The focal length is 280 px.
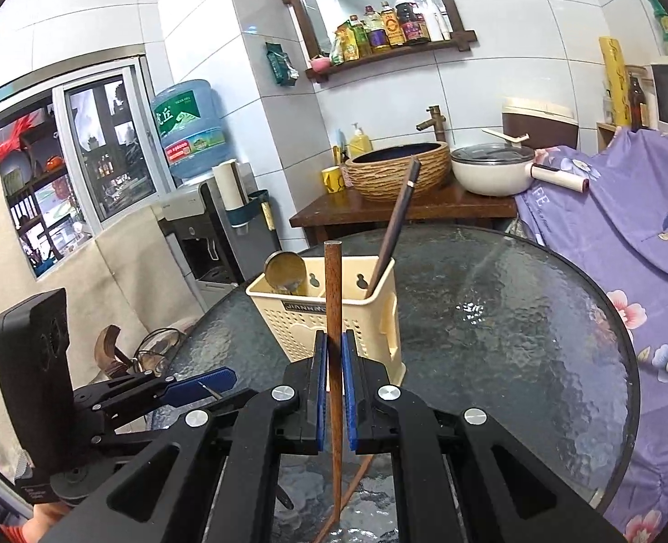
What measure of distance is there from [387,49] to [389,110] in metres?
0.289

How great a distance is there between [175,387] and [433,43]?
1.216 m

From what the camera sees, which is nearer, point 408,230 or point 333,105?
point 408,230

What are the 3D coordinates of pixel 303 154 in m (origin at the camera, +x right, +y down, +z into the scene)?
(-0.128, -0.495, 1.117)

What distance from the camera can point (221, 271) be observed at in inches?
43.28

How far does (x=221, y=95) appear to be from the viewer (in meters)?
0.925

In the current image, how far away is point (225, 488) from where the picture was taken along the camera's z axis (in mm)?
43

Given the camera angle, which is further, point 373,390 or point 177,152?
point 177,152

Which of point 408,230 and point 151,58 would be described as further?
point 151,58

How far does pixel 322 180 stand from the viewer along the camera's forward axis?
1231 mm

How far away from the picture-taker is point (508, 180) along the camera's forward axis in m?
0.641

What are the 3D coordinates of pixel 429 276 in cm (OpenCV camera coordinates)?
(17.3, 1.0, 48.9)

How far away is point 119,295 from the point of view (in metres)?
0.882

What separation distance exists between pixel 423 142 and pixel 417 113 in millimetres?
155

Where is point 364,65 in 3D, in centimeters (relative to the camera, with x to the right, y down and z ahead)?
(13.6, -90.5, 99.2)

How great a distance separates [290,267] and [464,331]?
249 mm

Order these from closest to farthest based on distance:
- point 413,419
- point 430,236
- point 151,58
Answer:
point 413,419
point 430,236
point 151,58

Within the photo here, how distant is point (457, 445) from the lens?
2.46 inches

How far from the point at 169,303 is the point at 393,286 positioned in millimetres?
1158

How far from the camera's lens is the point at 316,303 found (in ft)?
0.791

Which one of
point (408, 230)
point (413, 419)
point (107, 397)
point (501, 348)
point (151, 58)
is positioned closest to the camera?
point (413, 419)

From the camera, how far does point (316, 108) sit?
1178 millimetres

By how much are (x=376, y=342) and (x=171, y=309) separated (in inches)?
45.55
